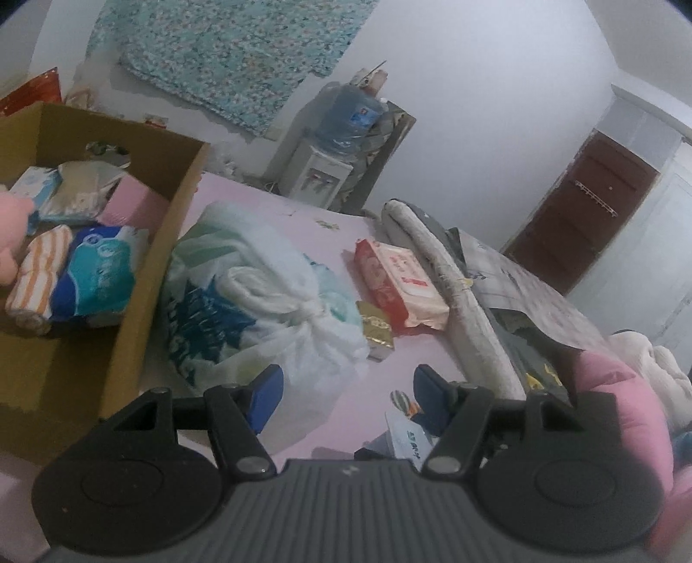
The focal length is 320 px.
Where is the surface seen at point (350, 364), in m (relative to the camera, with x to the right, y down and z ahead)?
(0.001, 0.065, 0.308)

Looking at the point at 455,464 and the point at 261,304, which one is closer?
the point at 455,464

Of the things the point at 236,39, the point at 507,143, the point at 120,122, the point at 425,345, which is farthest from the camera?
the point at 507,143

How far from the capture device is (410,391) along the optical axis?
40.5 centimetres

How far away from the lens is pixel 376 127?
161.4cm

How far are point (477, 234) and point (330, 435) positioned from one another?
267.0cm

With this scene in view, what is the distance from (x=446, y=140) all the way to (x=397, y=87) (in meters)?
0.53

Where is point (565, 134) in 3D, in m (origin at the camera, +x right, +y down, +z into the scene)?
(1.917, -1.439, 2.142)

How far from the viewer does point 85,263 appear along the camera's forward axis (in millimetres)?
210

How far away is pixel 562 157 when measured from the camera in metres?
2.31

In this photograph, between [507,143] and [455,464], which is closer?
[455,464]

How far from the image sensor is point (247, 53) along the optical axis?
4.049 ft

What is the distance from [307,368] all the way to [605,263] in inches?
114.52

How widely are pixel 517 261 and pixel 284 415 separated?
9.869ft

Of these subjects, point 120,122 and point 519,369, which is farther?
point 519,369

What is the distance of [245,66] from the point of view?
128.6 centimetres

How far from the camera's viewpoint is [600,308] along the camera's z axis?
2.13 metres

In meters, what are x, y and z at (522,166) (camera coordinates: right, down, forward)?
(1.420, -1.070, 2.254)

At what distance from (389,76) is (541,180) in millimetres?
1759

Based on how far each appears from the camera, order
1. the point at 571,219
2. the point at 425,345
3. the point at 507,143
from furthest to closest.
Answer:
the point at 571,219 → the point at 507,143 → the point at 425,345

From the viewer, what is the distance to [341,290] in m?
0.35

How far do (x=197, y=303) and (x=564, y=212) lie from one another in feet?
10.18

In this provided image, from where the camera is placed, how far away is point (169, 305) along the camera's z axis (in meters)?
0.24
